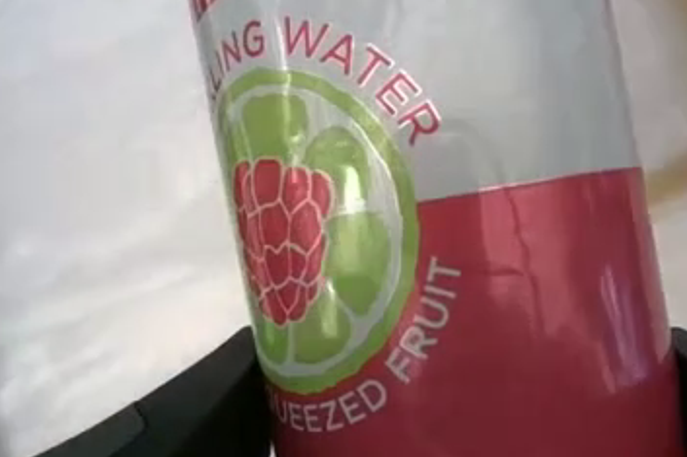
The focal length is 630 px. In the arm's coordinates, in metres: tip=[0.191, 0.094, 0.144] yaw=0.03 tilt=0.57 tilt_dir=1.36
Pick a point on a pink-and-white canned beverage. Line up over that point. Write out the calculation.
Pink-and-white canned beverage: pixel (433, 175)
Going straight down, the gripper lands at: (447, 353)
Error right in the image ≈ -0.011 m
Error up in the image ≈ 0.019 m
Image right, in the arm's axes = (cos(yaw), sin(yaw)) = (cos(0.03), sin(0.03)) = (1.000, 0.030)
Image up, in the arm's axes = (-sin(yaw), cos(yaw)) = (-0.030, 1.000)
Move = error right × image right + error up × image up = -0.011 × (1.000, 0.030) + 0.019 × (-0.030, 1.000) = (-0.012, 0.019) m
Target = tip + move = (0.191, 0.094) + (-0.012, 0.019) = (0.179, 0.113) m
Length of the move = √((-0.012)² + 0.019²) = 0.022 m
Lined up before the move (within 0.02 m)? 0.022 ≥ 0.02, so no
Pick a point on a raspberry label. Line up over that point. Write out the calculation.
Raspberry label: pixel (320, 181)
Going straight down, the gripper lands at: (447, 353)
Error right in the image ≈ -0.023 m
Error up in the image ≈ 0.020 m
Image right, in the arm's axes = (cos(yaw), sin(yaw)) = (cos(0.03), sin(0.03)) = (1.000, 0.030)
Image up, in the arm's axes = (-sin(yaw), cos(yaw)) = (-0.030, 1.000)
Move = error right × image right + error up × image up = -0.023 × (1.000, 0.030) + 0.020 × (-0.030, 1.000) = (-0.024, 0.019) m
Target = tip + move = (0.191, 0.094) + (-0.024, 0.019) = (0.167, 0.113) m
Length of the move = √((-0.024)² + 0.019²) = 0.031 m
Lined up before the move (within 0.02 m)? 0.031 ≥ 0.02, so no
